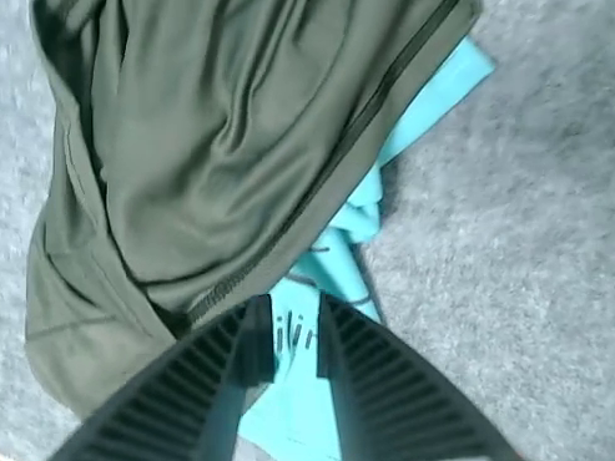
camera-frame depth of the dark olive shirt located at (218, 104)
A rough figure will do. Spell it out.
Two hundred twenty-six millimetres.
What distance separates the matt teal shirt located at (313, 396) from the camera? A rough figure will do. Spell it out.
Two hundred sixty-three millimetres.
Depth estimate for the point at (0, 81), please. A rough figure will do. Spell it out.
Two hundred ninety-six millimetres.
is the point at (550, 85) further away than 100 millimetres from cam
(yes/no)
Yes.
